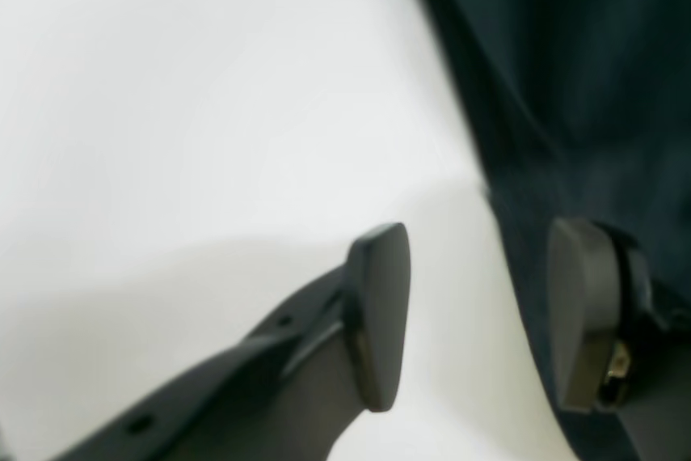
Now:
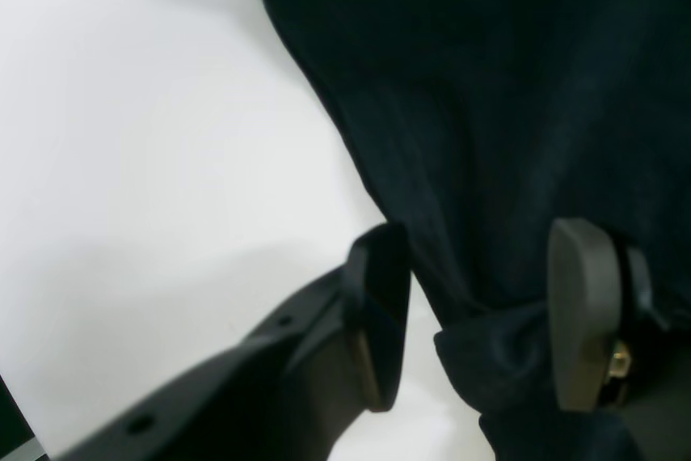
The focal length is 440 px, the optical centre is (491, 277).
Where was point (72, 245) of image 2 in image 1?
[79, 285]
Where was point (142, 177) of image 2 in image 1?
[178, 222]
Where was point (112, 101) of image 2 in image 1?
[156, 142]
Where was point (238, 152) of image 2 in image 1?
[296, 207]
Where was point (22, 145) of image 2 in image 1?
[34, 176]
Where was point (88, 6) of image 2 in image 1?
[143, 45]
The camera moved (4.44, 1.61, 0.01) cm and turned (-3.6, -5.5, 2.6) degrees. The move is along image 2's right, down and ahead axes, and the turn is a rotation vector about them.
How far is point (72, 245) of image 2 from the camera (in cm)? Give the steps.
Same point in image 1: (79, 285)
Lens distortion: too large to triangulate
Estimated depth ≈ 23.9 cm
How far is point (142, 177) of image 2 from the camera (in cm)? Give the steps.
Same point in image 1: (178, 222)
Lens distortion: small
With the camera's turn undone = (178, 222) rotated by (3.6, 5.5, -2.6) degrees = (233, 211)
Disparity in x = 233 - 142 = 91 px
Pixels from centre = 233 - 491 = -258 px
Depth = (focal length · move right - pixels from centre · move ahead) / disparity = (440 · 4.44 - (-258) · 0.01) / 91 = (1953.6 - (-2.58)) / 91 = 1956.18 / 91 = 21.5 cm
